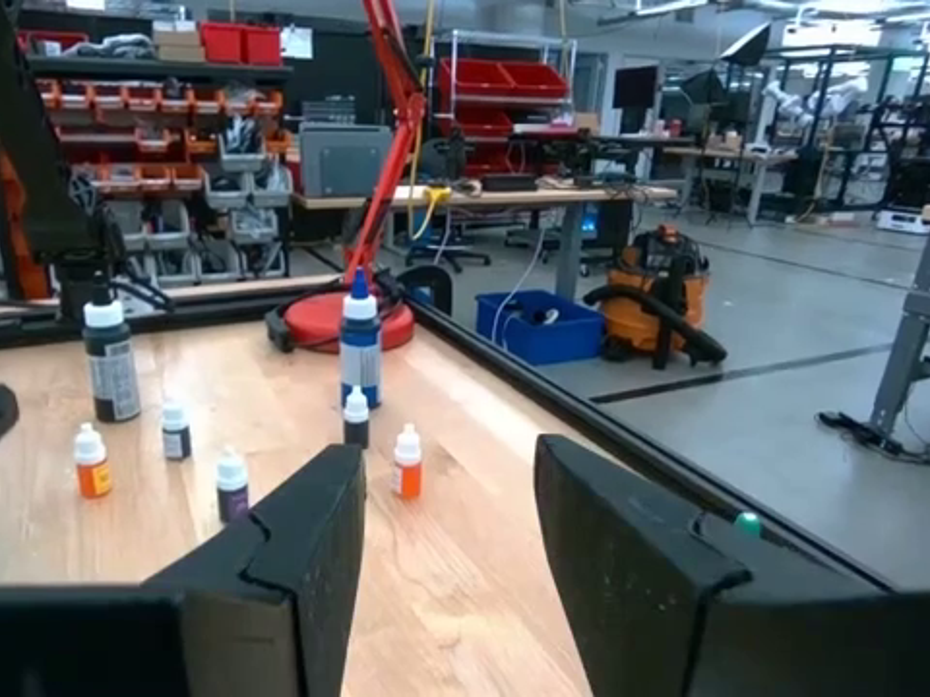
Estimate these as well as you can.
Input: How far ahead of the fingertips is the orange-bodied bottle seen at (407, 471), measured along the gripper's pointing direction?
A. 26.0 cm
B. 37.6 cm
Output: A.
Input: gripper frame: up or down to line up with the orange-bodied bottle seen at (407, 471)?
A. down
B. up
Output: A.
